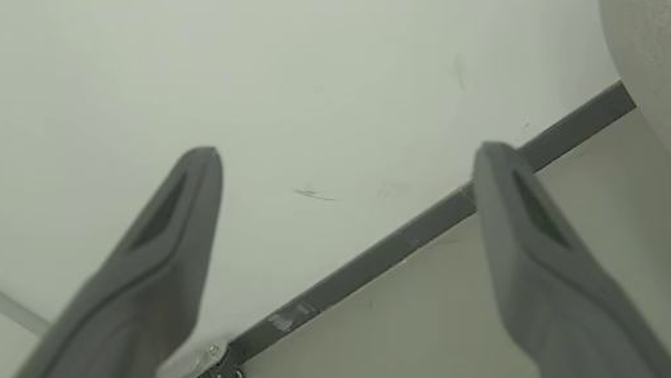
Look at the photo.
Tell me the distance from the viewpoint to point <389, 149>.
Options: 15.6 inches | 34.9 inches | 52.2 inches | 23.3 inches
34.9 inches
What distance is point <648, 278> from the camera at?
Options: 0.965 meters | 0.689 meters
0.689 meters
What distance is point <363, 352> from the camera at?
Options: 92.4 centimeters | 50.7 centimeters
92.4 centimeters
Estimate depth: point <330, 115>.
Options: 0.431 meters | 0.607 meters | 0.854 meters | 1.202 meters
0.854 meters
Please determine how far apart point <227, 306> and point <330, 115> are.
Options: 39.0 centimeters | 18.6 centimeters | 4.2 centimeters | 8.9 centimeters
39.0 centimeters
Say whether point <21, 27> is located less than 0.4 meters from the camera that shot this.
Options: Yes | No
No
